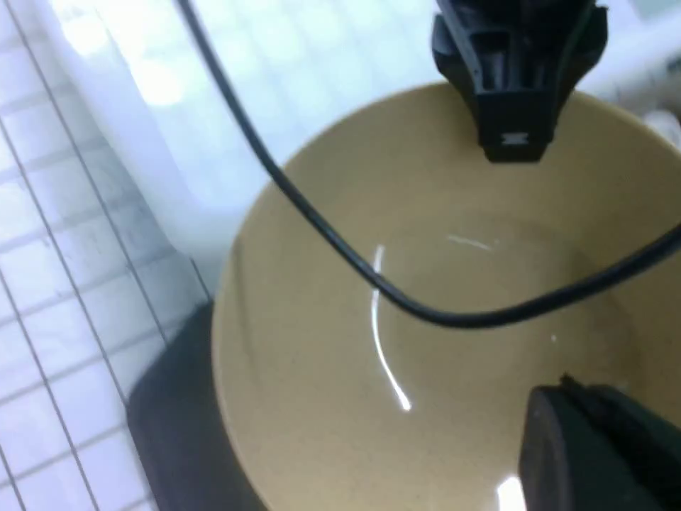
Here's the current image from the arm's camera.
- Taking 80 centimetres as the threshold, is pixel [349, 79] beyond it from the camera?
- No
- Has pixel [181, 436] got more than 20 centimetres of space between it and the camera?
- Yes
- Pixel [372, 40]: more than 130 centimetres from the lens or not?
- No
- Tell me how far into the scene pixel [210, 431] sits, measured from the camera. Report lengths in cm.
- It's 43.1 centimetres away.
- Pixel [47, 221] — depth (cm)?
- Somewhere near 45.4 centimetres.
